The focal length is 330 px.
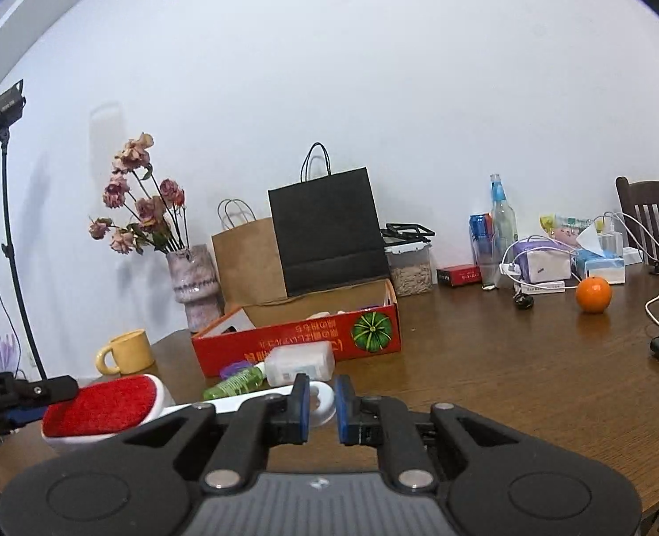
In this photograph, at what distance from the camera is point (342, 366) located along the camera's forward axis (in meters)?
0.446

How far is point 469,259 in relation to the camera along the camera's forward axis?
2.798 ft

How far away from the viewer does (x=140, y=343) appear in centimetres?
61.8

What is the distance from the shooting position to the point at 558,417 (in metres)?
0.217

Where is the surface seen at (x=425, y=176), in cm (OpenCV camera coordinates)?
(25.6, -24.9, 84.0)

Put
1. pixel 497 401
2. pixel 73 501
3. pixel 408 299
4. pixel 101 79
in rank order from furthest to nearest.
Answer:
1. pixel 101 79
2. pixel 408 299
3. pixel 497 401
4. pixel 73 501

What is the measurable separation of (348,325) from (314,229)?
0.380 m

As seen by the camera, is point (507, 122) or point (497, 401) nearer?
point (497, 401)

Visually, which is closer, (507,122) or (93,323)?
(507,122)

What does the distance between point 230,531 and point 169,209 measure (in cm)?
90.1

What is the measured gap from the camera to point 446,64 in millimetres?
781

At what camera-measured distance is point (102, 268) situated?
102.5 cm

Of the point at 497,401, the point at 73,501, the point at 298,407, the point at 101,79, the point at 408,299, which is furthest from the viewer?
the point at 101,79

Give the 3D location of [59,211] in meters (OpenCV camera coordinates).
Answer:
(-1.132, -0.278, 1.031)

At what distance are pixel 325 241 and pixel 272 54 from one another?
0.620m

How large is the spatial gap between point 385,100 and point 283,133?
0.300 m

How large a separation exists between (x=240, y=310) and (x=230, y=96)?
2.155ft

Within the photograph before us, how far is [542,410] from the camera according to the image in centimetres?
23.5

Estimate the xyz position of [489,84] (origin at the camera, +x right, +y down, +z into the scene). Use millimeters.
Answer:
(461, -547, 769)

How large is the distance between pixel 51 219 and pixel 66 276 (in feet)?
0.891

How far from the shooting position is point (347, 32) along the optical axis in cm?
80.7

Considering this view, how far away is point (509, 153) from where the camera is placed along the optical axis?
2.598 feet

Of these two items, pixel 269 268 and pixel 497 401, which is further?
pixel 269 268
